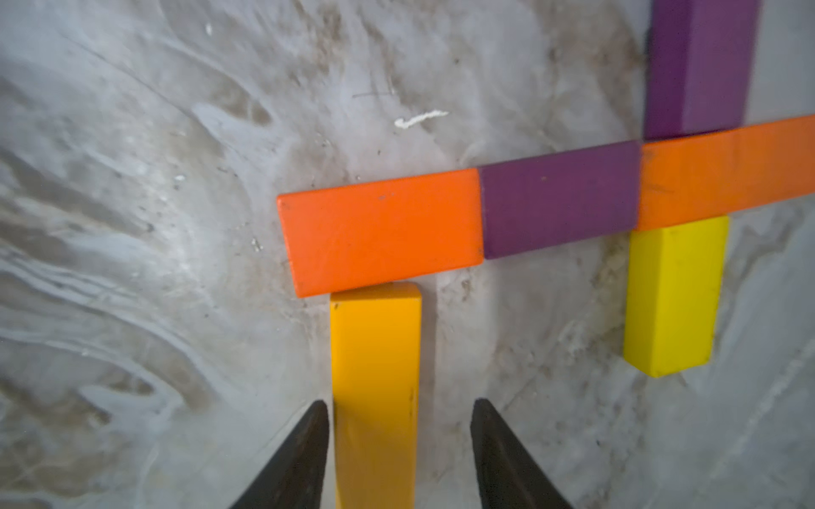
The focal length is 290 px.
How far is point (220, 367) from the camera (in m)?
0.10
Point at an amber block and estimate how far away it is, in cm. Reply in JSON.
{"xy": [374, 374], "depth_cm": 9.5}
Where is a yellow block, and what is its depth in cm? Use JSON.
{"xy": [674, 295], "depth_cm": 11.2}
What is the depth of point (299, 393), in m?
0.11
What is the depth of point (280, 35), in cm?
8.3
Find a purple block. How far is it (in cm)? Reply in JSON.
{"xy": [701, 61], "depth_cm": 9.3}
